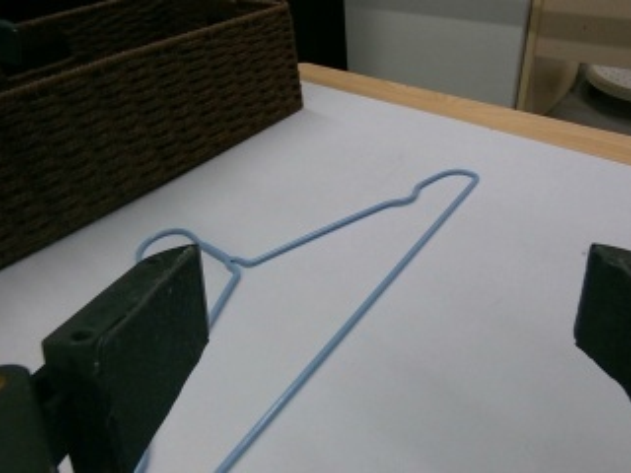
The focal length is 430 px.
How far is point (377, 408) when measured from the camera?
0.229m

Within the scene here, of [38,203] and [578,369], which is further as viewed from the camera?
[38,203]

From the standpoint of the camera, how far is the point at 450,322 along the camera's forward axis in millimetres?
263

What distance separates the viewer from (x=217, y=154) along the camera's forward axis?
18.49 inches

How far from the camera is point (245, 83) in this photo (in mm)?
460

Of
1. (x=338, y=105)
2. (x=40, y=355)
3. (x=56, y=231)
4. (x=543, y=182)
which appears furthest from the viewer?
(x=338, y=105)

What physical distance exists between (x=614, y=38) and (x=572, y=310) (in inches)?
49.62

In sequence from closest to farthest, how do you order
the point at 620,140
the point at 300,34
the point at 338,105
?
the point at 620,140, the point at 338,105, the point at 300,34

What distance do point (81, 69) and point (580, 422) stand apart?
16.39 inches

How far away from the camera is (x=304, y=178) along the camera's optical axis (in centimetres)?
41.4

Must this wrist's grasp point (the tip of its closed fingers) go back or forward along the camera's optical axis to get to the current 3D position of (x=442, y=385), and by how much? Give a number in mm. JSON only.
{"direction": "forward", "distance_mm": 122}

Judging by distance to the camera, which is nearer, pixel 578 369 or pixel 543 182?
pixel 578 369

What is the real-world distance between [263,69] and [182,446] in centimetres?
37.6

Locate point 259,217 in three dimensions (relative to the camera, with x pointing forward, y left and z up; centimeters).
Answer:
(37.7, 4.8, 1.6)

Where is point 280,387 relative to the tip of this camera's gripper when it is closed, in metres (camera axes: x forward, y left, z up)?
(0.138, 0.038, -0.080)

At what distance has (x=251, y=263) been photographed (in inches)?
13.03

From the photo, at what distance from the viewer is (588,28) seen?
1.153 meters

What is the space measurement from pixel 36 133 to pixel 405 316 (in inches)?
12.31

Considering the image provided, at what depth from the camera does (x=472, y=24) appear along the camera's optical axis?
4.381ft

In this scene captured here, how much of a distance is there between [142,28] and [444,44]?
3.693 ft

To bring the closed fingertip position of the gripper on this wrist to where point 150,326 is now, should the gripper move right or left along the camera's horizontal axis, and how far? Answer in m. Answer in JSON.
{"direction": "left", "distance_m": 0.046}

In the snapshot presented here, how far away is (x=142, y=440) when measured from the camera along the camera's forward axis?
0.072 meters

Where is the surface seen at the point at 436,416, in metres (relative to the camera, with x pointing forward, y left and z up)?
(0.220, -0.064, -0.095)

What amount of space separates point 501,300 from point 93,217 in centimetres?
35.0

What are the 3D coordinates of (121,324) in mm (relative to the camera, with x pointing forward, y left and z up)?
(67, 29, -13)

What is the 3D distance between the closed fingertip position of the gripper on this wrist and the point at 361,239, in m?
0.225
